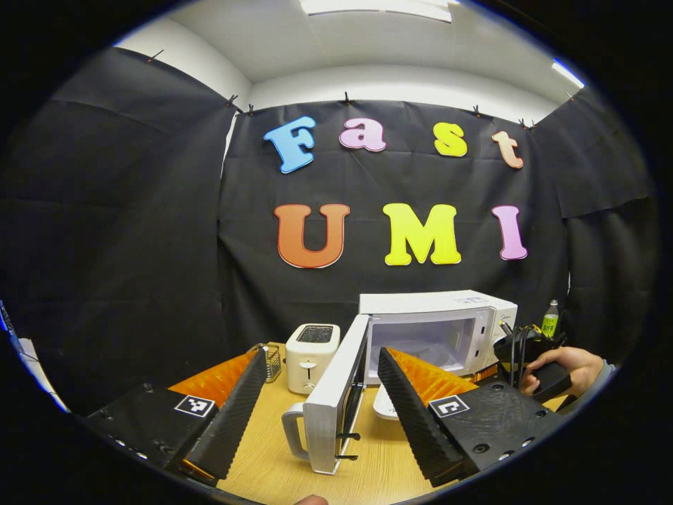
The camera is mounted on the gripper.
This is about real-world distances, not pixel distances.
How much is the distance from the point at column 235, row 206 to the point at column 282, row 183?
The distance is about 24.5 centimeters.
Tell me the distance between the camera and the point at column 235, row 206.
I'd estimate 90.8 centimeters.
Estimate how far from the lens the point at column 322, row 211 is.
Its depth is about 94.1 centimeters.
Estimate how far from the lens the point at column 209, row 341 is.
Roughly 76.8 centimeters.
